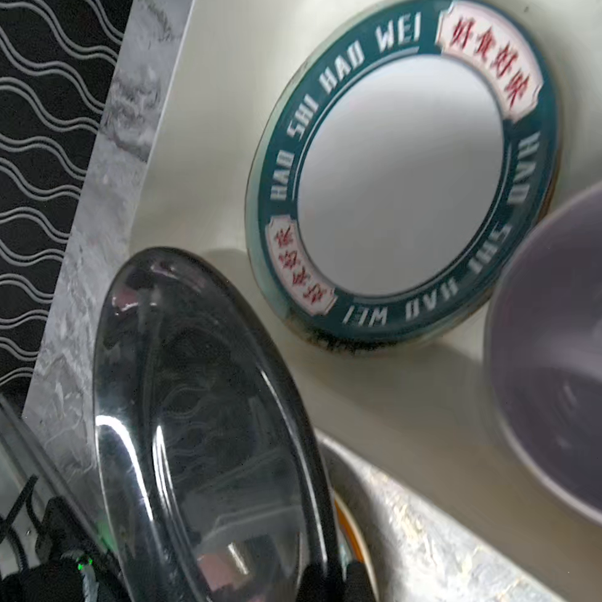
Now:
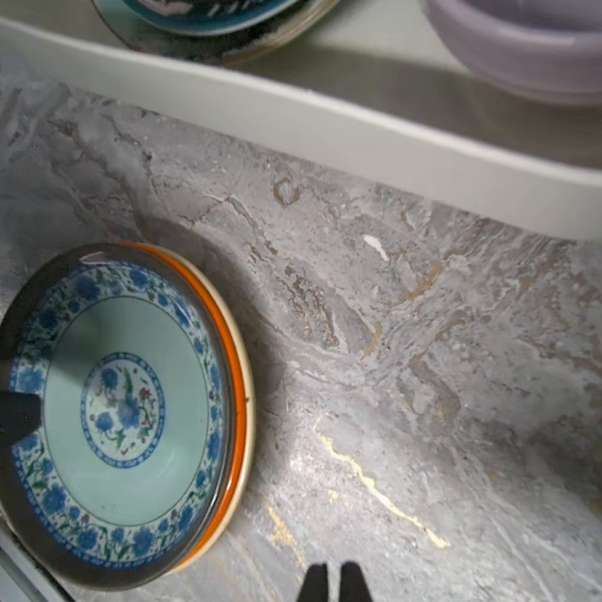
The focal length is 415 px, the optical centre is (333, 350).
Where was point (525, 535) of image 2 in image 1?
out of view
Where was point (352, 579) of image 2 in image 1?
on the gripper
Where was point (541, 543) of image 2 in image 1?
out of view
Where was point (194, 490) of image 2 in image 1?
out of view
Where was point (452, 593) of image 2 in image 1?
out of view
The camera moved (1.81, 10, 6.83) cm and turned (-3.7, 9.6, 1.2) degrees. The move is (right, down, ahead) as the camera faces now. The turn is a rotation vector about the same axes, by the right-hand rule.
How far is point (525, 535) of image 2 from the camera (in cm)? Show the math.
In image 1: out of view, so can't triangulate
Estimated depth ≈ 14.8 cm
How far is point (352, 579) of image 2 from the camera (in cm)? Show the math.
In image 1: it moves with the camera, so can't triangulate
Estimated depth ≈ 8.6 cm
